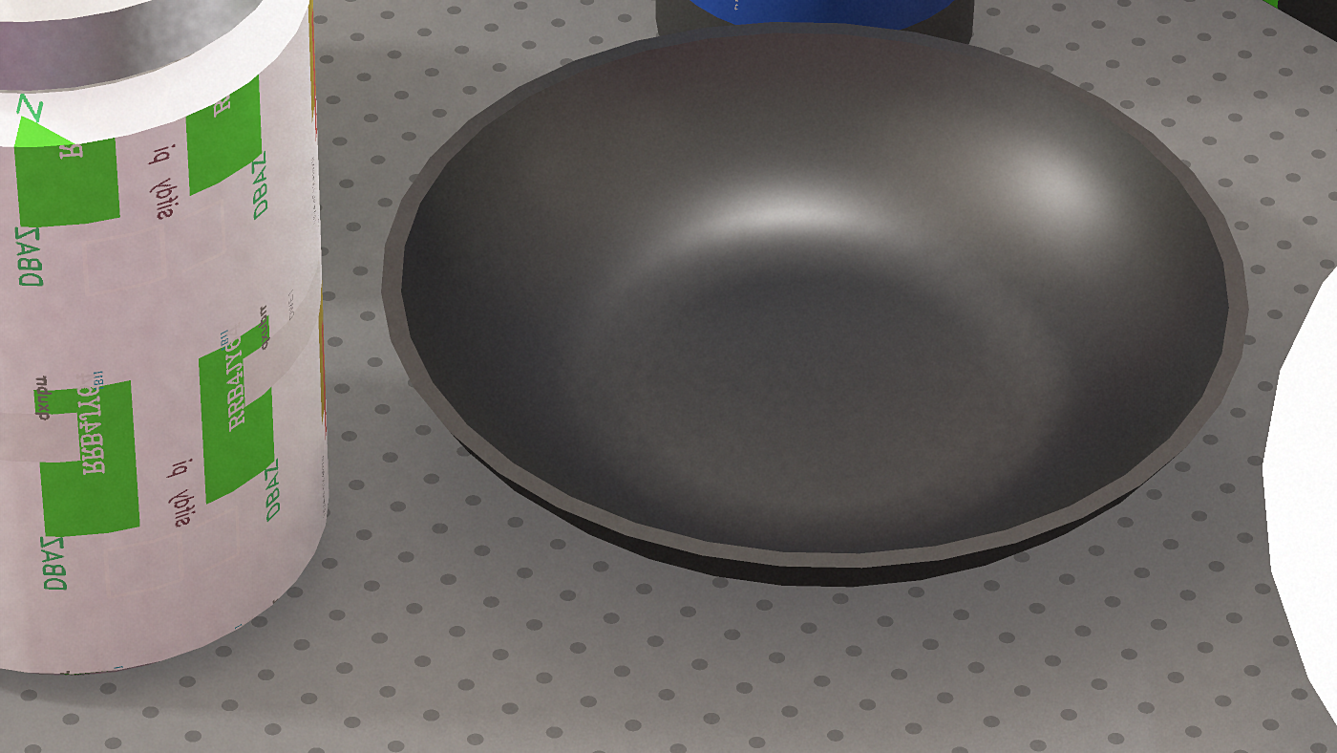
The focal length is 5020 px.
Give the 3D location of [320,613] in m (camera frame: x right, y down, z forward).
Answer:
(-0.051, 0.035, 0.736)

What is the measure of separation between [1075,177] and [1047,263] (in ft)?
0.05

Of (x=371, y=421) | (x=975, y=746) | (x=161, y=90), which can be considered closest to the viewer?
(x=161, y=90)

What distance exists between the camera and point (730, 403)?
76.8cm

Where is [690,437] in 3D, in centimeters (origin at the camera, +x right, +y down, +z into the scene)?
(0.3, 0.9, 76.1)

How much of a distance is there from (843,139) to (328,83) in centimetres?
9.1

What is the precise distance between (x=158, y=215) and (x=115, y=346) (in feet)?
0.07

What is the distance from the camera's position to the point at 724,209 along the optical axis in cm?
80.0

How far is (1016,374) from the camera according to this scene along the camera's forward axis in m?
0.77

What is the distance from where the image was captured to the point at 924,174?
80.1 cm

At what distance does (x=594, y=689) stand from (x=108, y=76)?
0.413ft

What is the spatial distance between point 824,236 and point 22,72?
0.18m

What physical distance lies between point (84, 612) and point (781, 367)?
0.408ft

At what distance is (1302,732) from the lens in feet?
2.36

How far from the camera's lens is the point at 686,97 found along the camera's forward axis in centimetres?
80.2

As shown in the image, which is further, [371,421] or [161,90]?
[371,421]

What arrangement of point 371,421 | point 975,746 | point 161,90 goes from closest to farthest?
point 161,90
point 975,746
point 371,421

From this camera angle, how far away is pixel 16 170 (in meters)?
0.66

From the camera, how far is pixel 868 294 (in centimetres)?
78.8

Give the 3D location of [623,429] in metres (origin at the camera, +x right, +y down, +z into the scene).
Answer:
(-0.007, 0.008, 0.762)

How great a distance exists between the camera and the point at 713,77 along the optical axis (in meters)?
0.80

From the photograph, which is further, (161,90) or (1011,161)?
(1011,161)

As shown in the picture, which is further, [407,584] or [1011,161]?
[1011,161]
